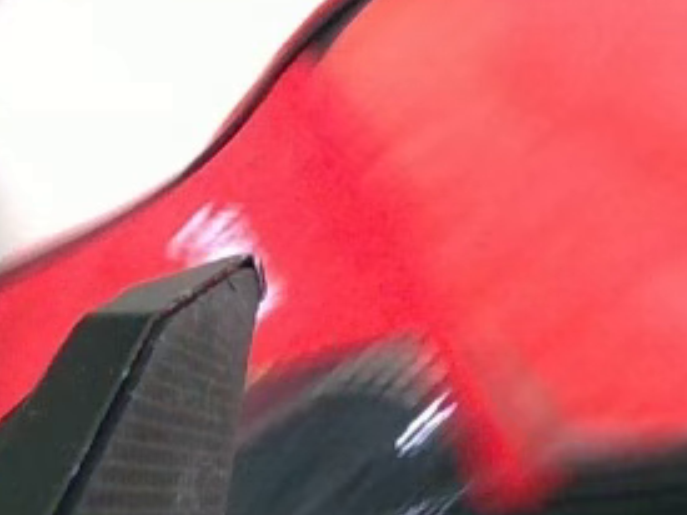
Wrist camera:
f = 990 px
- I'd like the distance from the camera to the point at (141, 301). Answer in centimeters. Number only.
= 8.7
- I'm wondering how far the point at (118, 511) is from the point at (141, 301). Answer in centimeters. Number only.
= 2.2
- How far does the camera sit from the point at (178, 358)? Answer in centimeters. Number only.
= 8.3
